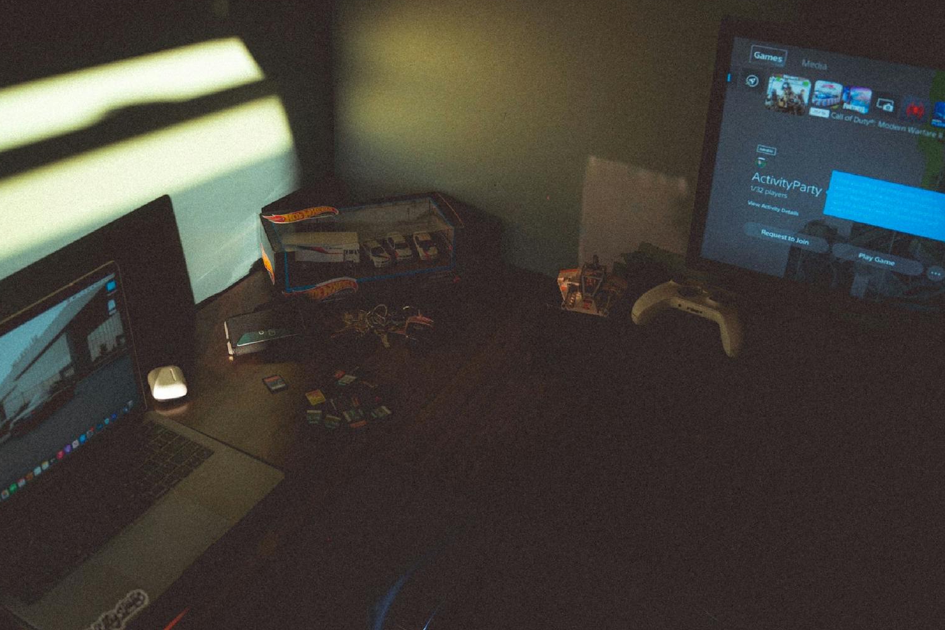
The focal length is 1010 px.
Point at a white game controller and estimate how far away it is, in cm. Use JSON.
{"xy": [697, 306], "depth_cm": 126.3}
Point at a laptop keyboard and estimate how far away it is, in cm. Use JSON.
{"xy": [103, 507], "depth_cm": 110.2}
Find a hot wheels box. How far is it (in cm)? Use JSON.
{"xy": [358, 243], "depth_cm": 152.7}
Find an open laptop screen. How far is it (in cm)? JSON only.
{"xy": [15, 402], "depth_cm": 104.6}
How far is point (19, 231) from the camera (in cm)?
127.3
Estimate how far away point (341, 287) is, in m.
1.475
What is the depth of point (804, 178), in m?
1.164
